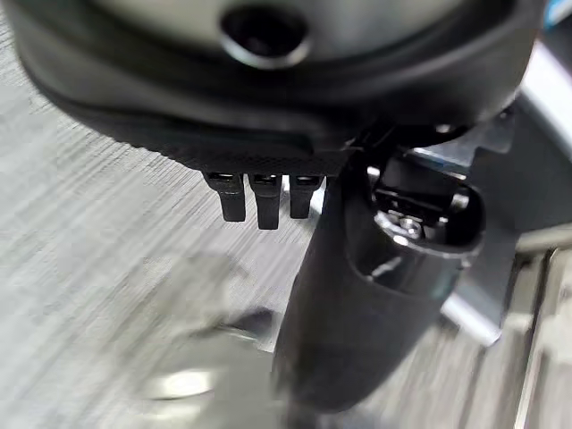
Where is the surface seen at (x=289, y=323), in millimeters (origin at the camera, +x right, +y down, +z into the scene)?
(-5, 51, 140)

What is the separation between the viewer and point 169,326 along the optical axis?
1.931 ft

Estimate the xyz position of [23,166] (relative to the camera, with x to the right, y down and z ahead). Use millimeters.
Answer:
(-589, -125, 571)

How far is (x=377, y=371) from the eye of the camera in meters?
0.109

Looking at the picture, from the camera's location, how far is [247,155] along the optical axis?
0.073 metres

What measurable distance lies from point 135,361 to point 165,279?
0.171 metres

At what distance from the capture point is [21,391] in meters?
0.484

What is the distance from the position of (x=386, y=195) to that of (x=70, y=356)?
69.4cm

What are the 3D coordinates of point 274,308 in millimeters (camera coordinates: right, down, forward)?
(-60, 209, 673)

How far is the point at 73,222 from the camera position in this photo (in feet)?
1.892

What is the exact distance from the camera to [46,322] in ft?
1.710

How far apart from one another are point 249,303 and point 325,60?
660 mm

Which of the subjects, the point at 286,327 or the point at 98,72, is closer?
the point at 98,72

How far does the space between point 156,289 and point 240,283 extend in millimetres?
183

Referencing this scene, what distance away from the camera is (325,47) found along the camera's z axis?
45mm

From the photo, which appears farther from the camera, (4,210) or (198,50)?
(4,210)

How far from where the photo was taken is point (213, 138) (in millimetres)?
64

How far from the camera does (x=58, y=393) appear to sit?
19.78 inches

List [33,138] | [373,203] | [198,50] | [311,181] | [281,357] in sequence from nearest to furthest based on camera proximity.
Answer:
[198,50], [373,203], [311,181], [281,357], [33,138]

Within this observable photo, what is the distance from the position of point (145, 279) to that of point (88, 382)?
0.214m

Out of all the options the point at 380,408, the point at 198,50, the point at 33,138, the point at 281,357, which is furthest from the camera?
the point at 380,408

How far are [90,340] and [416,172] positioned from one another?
68.7 centimetres
